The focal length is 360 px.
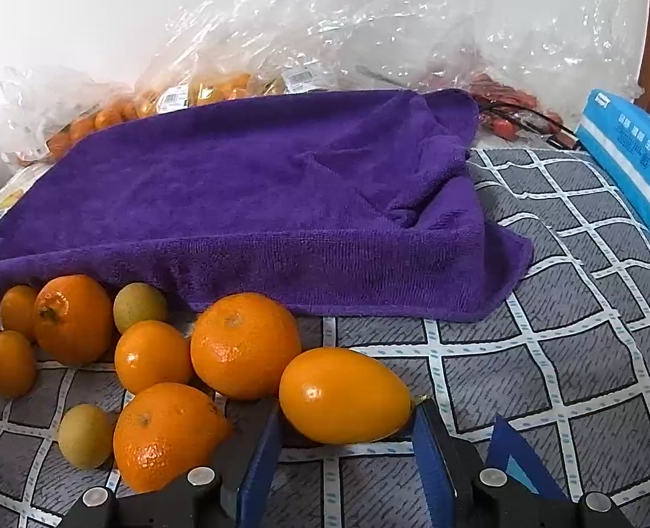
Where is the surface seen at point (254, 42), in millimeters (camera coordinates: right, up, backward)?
(-84, 259, -361)

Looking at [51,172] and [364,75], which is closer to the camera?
[51,172]

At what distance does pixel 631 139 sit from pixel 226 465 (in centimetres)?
31.2

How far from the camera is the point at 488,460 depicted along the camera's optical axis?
0.324 ft

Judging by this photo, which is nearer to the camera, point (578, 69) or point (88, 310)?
point (88, 310)

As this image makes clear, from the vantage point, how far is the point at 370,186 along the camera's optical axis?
22.3 centimetres

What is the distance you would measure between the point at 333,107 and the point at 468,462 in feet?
0.922

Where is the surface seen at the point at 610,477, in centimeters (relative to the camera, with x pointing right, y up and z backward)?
(10.0, -7.1, -8.1)

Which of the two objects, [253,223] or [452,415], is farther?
[253,223]

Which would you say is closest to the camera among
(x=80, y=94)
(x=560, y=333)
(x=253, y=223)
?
(x=560, y=333)

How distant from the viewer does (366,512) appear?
9.0cm

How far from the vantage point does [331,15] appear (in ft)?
1.005

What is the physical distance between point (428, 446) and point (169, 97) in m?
0.446

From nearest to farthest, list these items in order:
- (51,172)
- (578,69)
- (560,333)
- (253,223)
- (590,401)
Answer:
(590,401)
(560,333)
(253,223)
(51,172)
(578,69)

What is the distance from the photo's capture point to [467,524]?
56mm

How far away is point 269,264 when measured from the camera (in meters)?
0.142

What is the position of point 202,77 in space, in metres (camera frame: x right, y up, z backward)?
(-0.144, 0.224, -0.373)

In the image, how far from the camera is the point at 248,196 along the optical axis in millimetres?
225

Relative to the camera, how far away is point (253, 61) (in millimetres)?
371

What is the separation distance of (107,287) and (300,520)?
0.430 ft

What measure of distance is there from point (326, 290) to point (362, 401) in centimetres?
5.6

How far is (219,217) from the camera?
21.0cm

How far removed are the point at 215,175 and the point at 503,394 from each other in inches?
9.07
